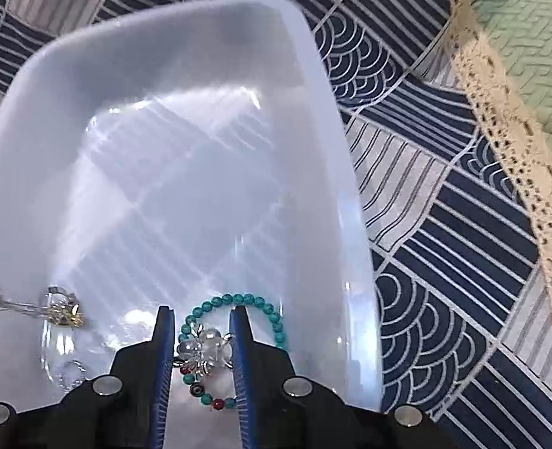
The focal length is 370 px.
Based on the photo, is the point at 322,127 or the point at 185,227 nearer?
the point at 322,127

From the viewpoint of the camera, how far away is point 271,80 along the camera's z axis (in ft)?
0.80

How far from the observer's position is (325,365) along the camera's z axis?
0.473 feet

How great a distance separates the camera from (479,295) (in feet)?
0.54

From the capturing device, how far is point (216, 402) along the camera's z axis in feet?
0.55

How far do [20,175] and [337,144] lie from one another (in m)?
0.20

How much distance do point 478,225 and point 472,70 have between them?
0.396 ft

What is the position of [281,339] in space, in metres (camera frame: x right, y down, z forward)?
(0.004, 0.059, 0.186)

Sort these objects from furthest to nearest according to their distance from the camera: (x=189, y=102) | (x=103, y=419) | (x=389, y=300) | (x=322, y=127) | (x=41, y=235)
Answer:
(x=189, y=102)
(x=41, y=235)
(x=389, y=300)
(x=322, y=127)
(x=103, y=419)

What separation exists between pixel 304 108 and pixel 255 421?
14.8 centimetres

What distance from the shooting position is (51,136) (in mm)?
229

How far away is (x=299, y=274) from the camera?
0.19m

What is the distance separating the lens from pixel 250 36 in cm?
23.5

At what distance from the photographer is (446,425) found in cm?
15.1

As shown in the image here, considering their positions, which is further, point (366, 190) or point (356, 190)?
point (366, 190)

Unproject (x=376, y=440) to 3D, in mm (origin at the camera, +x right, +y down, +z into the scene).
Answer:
(25, 47, 70)

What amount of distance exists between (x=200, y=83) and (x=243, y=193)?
0.10m
